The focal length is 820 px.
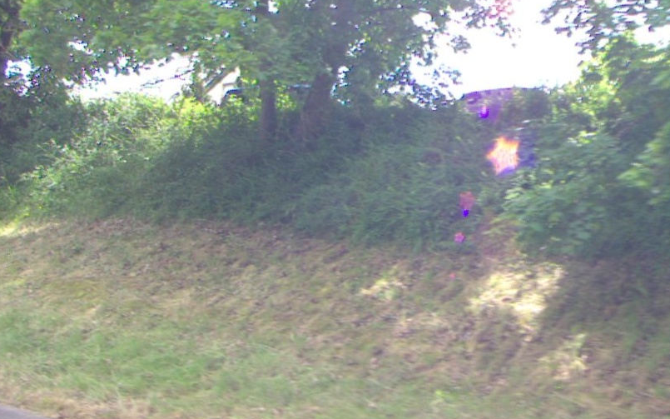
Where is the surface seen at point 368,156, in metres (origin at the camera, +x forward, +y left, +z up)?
(13.31, -0.55, 0.80)

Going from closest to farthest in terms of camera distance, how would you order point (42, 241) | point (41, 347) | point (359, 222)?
point (41, 347)
point (359, 222)
point (42, 241)

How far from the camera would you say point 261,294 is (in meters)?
10.9

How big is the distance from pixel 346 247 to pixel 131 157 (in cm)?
723

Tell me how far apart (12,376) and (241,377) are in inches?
103

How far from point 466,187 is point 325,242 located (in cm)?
222

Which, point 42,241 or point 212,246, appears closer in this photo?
point 212,246

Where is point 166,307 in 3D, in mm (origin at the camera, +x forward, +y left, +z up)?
(11009, 2176, -1252)

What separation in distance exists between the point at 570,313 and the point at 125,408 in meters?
4.69

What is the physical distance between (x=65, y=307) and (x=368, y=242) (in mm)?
4141

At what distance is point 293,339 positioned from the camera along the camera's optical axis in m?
9.30

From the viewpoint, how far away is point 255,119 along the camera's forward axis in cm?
1829

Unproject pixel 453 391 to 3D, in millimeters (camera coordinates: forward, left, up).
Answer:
(7567, -1114, -1639)

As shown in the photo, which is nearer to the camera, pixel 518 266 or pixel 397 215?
pixel 518 266

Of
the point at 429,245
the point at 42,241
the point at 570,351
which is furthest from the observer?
the point at 42,241

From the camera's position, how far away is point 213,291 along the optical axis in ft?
36.9

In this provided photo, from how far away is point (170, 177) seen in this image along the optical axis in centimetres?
1556

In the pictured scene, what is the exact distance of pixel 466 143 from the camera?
13276mm

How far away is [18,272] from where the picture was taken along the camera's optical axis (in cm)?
1339

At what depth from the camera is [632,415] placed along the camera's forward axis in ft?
21.7

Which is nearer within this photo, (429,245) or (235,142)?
(429,245)

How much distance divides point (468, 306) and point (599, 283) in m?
1.58

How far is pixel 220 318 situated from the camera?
10310mm
